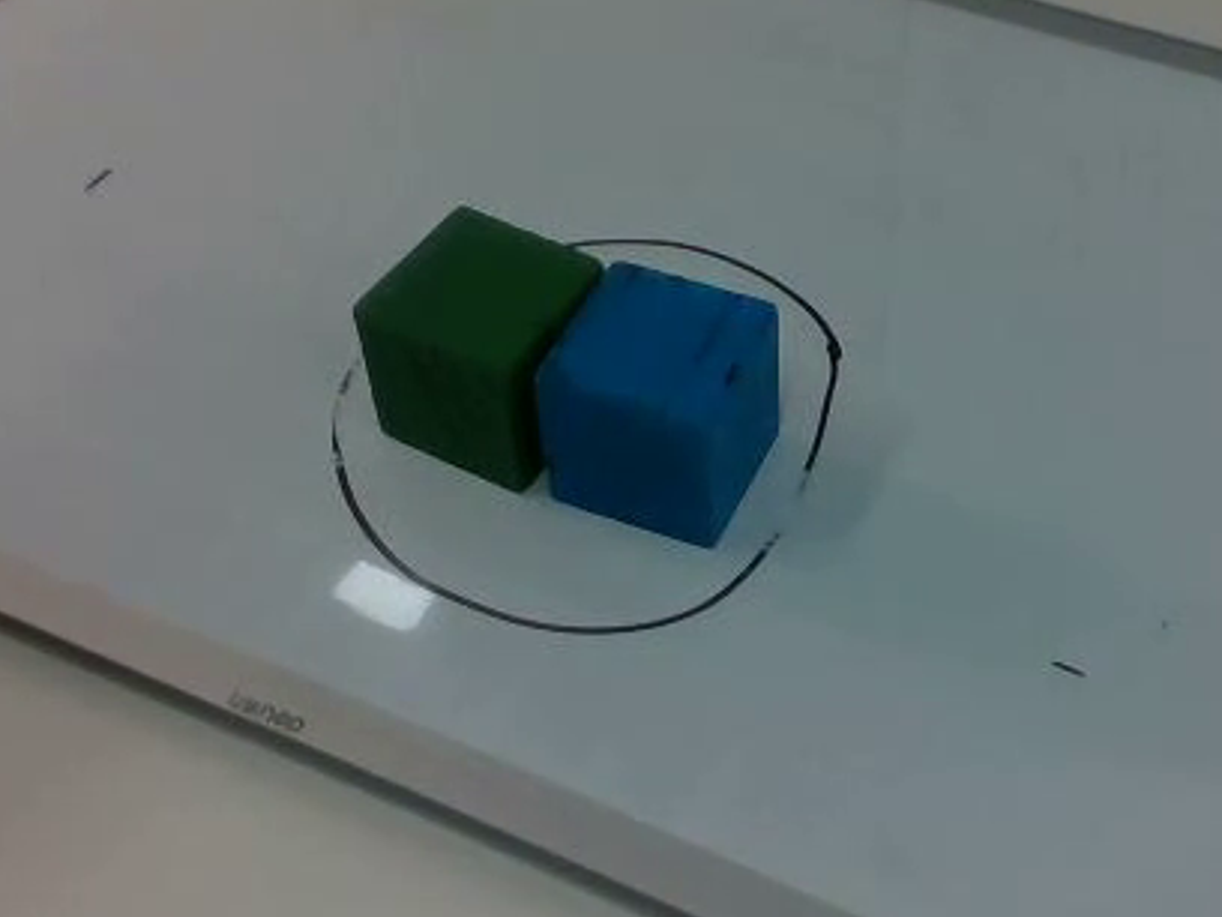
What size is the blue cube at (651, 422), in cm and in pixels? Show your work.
True size ≈ 6.7 cm
Opposite edges: (620, 519), (698, 283)
Apparent size = √((698 - 620)² + (519 - 283)²) = 249 px
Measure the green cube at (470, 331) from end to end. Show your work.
True size ≈ 6.7 cm
Opposite edges: (423, 452), (513, 226)
Apparent size = √((513 - 423)² + (452 - 226)²) = 243 px
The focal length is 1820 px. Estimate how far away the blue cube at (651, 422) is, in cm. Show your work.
Depth = focal length · true size / apparent size = 1820 · 6.7 / 249 = 49.0 cm
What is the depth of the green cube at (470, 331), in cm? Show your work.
Depth = focal length · true size / apparent size = 1820 · 6.7 / 243 = 50.2 cm
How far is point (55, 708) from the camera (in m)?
0.467
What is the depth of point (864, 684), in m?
0.469
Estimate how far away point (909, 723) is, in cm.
46.1
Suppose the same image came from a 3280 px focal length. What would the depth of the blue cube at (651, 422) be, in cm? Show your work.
Depth = focal length · true size / apparent size = 3280 · 6.7 / 249 = 88.3 cm
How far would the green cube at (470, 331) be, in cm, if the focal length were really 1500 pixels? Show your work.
Depth = focal length · true size / apparent size = 1500 · 6.7 / 243 = 41.4 cm
